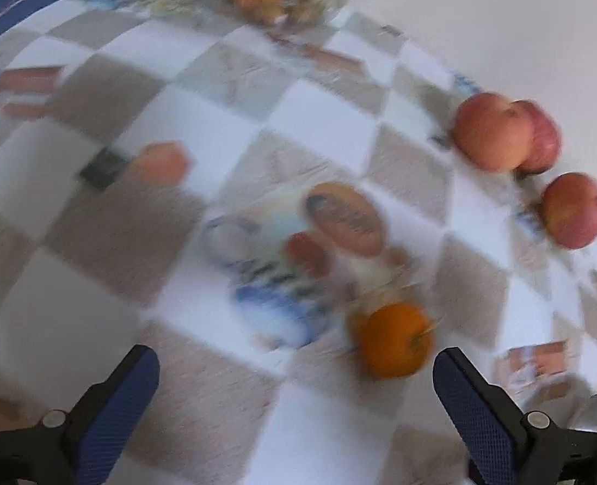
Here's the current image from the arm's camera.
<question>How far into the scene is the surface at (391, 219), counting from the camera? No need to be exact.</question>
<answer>about 193 mm</answer>
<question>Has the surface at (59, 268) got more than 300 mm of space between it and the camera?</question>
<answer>nope</answer>
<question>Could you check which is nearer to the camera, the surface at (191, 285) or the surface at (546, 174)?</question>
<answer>the surface at (191, 285)</answer>
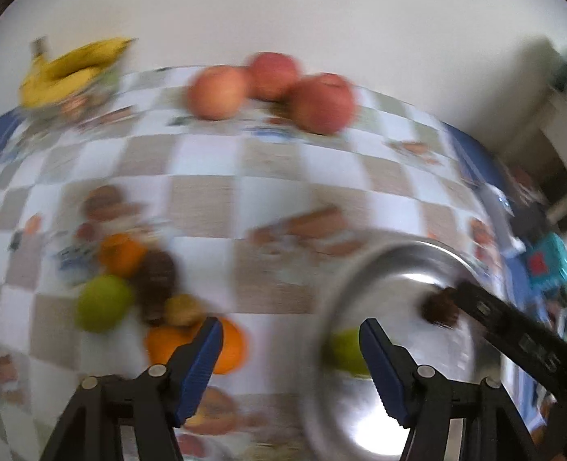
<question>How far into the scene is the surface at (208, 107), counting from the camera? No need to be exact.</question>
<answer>about 241 mm</answer>
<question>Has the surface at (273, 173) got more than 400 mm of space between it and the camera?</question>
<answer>nope</answer>
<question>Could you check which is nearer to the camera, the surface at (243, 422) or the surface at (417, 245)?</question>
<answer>the surface at (243, 422)</answer>
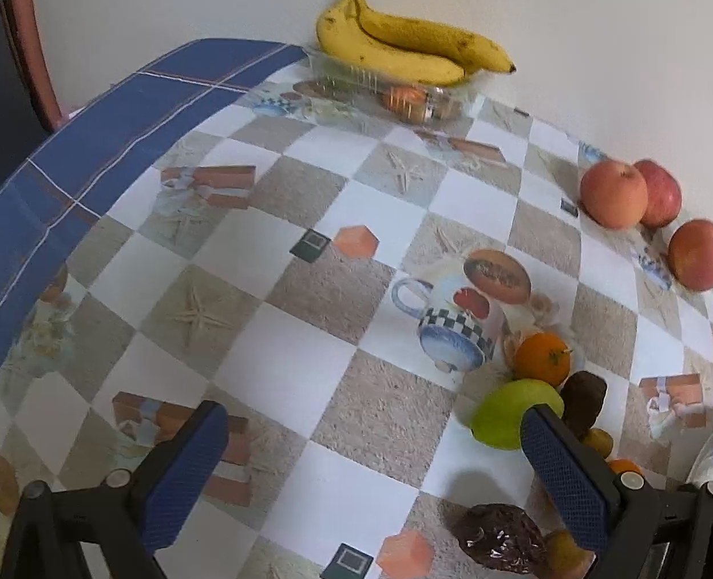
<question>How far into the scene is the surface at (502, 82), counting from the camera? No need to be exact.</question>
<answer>about 357 mm</answer>
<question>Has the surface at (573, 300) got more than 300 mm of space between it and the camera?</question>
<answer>nope</answer>
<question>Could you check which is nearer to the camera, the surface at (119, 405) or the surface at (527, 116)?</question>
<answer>the surface at (119, 405)</answer>
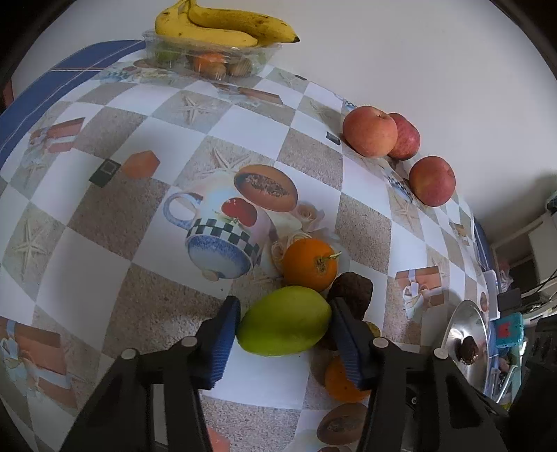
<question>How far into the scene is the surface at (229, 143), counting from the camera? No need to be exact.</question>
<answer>about 166 mm</answer>
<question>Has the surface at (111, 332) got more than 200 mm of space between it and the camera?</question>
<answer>nope</answer>
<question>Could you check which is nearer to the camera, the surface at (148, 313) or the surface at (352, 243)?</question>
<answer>the surface at (148, 313)</answer>
